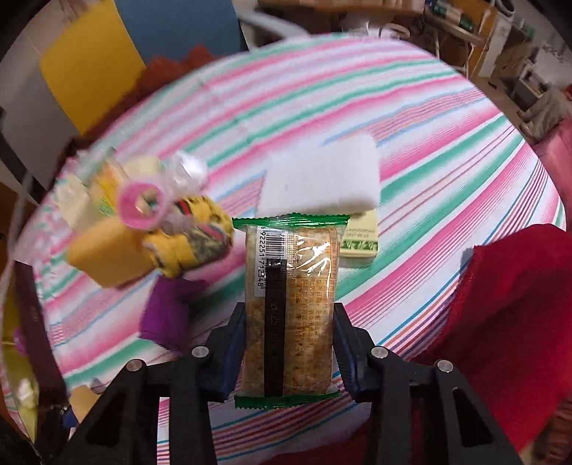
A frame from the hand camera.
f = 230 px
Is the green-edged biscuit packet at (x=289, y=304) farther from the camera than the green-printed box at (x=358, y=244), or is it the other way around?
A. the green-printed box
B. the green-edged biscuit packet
A
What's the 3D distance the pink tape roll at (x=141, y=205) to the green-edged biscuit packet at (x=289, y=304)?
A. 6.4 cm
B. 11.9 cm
B
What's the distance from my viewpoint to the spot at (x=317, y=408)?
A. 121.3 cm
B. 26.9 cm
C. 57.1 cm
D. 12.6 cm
D
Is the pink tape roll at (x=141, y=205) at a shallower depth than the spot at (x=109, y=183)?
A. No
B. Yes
B
